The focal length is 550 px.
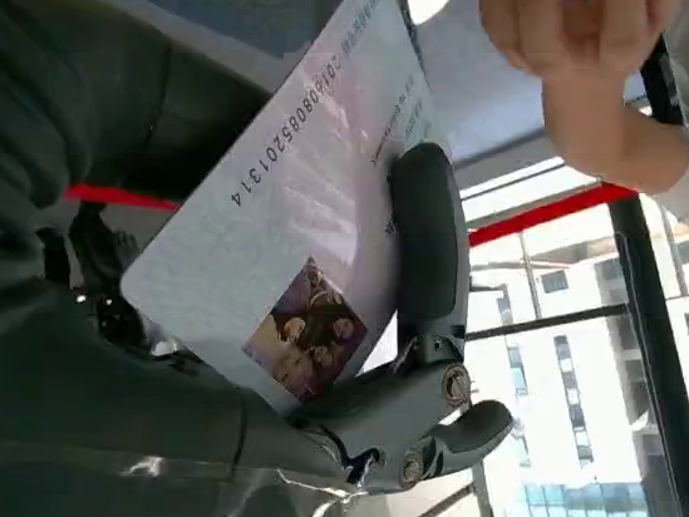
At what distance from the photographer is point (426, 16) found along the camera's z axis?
6.189ft

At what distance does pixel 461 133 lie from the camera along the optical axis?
3016 millimetres

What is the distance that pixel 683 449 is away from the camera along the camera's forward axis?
106.28 inches

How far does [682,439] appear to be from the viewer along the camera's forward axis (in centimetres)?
270.5

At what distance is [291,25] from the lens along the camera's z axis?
1863mm

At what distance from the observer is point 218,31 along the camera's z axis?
1857 mm

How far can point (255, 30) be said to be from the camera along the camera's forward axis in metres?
1.88
